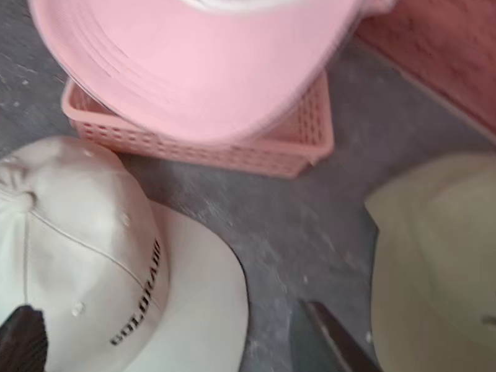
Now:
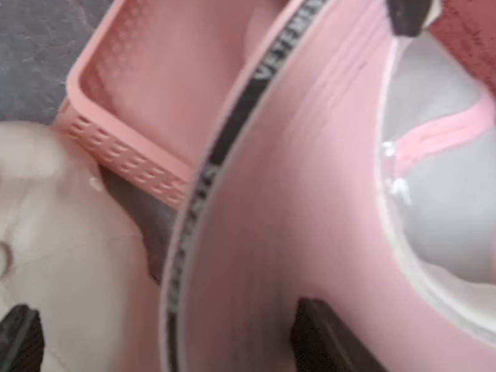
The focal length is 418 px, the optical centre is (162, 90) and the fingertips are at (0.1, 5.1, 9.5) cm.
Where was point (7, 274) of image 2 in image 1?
[35, 205]
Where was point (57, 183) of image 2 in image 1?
[58, 157]
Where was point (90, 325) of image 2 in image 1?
[95, 223]
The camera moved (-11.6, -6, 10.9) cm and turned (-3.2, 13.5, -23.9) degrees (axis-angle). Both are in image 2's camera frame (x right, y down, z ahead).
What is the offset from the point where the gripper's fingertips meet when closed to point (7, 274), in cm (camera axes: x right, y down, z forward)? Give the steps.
Same point in image 1: (35, 205)
Lens distortion: small
Corrected for the turn = (35, 205) rotated by (3.2, -13.5, 23.9) degrees = (-115, 104)
Shift in y = 104 - 274 = -170 px
Pixels from centre = 104 - 90 = 14 px
Depth = (focal length * move down - pixels from centre * move ahead) / shift = (418 * (-6) - 14 * 10.9) / (-170) = (-2508 - 152.6) / (-170) = -2660.6 / (-170) = 15.7 cm
Right of the camera ≈ -5.8 cm
Down from the camera ≈ 6.4 cm
Offset = (right, down, depth) - fingertips = (-5.8, 6.4, 15.7) - (0.1, 5.1, 9.5) = (-5.9, 1.3, 6.2) cm
If I closed now, would that point be between the fingertips? no
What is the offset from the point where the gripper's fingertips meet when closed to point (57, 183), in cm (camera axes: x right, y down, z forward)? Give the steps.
Same point in image 1: (58, 157)
Lens distortion: small
Corrected for the turn = (58, 157) rotated by (3.2, -13.5, 23.9) degrees = (-68, 65)
Shift in x = -68 - 57 = -125 px
Pixels from centre = -68 - 162 = -230 px
Depth = (focal length * move right - pixels from centre * move ahead) / shift = (418 * (-11.6) - (-230) * 10.9) / (-125) = (-4848.8 - (-2507)) / (-125) = -2341.8 / (-125) = 18.7 cm
Right of the camera ≈ -4.7 cm
Down from the camera ≈ 3.9 cm
Offset = (right, down, depth) - fingertips = (-4.7, 3.9, 18.7) - (0.1, 5.1, 9.5) = (-4.8, -1.2, 9.2) cm
If I closed now, would that point be between the fingertips? no
